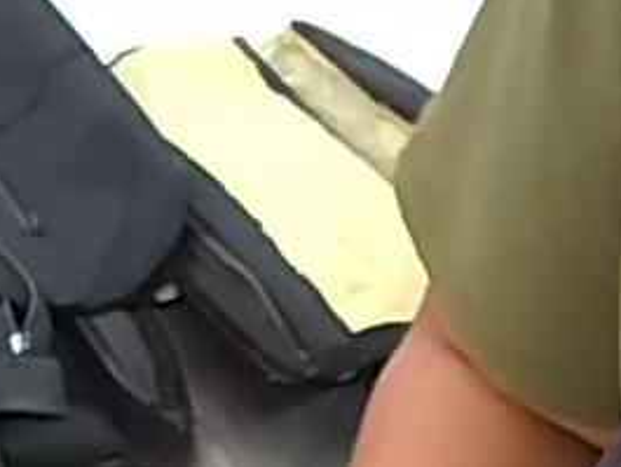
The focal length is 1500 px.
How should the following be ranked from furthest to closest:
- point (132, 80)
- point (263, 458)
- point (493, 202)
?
point (132, 80) → point (263, 458) → point (493, 202)

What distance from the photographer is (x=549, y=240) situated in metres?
0.35

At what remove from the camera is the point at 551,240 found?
0.34 metres

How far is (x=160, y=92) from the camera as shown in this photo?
0.78m

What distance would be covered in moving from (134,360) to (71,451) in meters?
0.06

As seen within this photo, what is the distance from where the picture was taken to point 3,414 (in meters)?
0.63

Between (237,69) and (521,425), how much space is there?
1.454ft

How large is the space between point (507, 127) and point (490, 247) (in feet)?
0.10

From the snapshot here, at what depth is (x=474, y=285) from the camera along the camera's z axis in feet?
1.23

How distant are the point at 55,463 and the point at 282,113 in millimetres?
230

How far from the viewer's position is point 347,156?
76.1cm

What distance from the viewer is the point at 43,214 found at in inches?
27.87

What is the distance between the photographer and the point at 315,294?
66.5cm

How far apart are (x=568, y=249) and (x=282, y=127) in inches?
17.28

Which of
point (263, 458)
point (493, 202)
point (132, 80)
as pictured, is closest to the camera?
point (493, 202)

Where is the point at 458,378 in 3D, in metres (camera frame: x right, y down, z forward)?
(0.040, 0.040, 0.410)

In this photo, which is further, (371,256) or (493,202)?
(371,256)

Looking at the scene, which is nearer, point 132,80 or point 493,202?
point 493,202

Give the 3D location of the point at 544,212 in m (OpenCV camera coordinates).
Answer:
(0.054, -0.005, 0.345)

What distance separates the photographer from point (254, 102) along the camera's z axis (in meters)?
0.78

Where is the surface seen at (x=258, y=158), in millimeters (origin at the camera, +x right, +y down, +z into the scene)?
(-26, -38, 750)

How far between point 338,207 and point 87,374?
144 mm
